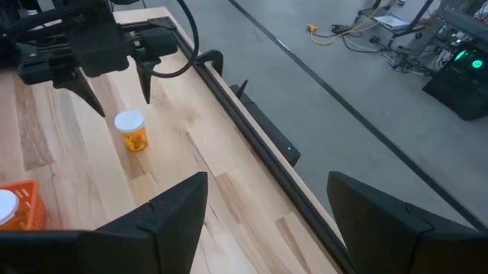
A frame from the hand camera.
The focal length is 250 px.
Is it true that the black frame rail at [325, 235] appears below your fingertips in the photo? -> Yes.
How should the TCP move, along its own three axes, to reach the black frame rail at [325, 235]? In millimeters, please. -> In the gripper's frame, the offset from the fingertips to the black frame rail at [325, 235] is 117 mm to the right, 222 mm down and 212 mm forward.
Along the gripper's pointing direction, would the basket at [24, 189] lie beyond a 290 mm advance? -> no
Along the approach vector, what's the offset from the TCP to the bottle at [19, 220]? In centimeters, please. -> 17.5 cm or so.
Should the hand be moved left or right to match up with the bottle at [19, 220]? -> Left for the bottle at [19, 220].
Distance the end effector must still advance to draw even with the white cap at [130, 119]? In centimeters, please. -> 29.0 cm forward.
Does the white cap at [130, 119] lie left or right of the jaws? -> I'd say left.
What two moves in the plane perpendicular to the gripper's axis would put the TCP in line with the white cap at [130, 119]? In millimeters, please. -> The in-plane displacement from the gripper axis to the white cap at [130, 119] amounts to 197 mm to the left and 55 mm down.
